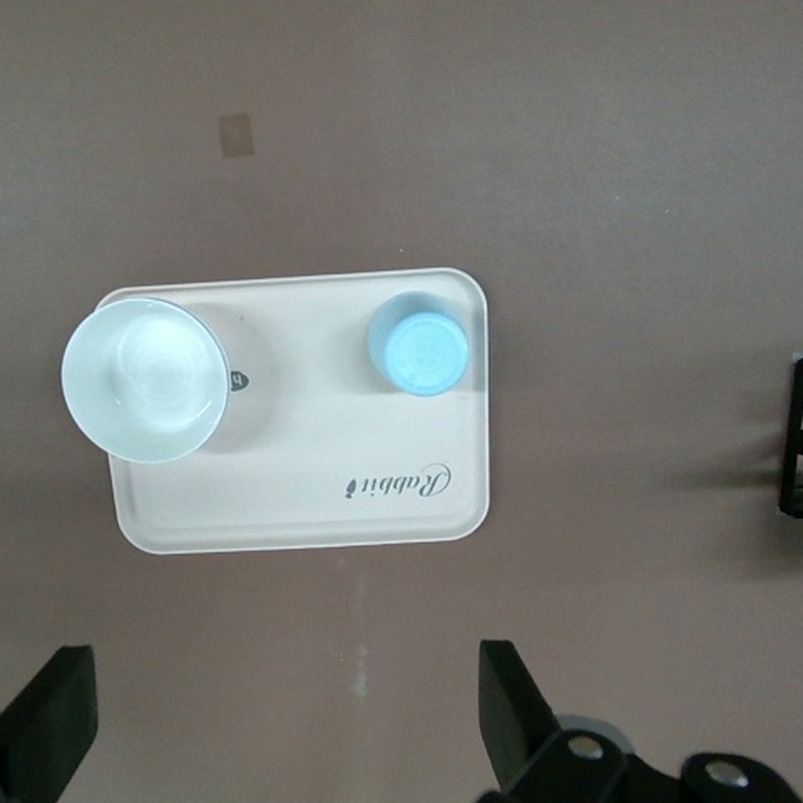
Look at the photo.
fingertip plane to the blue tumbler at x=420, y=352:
10.6 inches
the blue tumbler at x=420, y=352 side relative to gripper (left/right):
right
